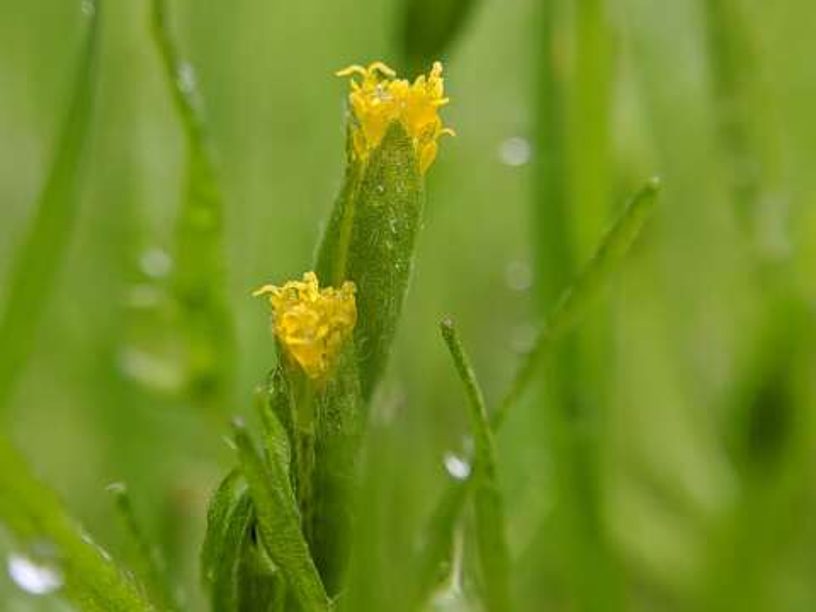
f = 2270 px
distance from the yellow floret at pixel [396, 106] to the dew drop on grass at pixel [33, 575] is roughly 1.8cm
Looking through the camera, the dew drop on grass at pixel [33, 575] is about 6.8cm away.
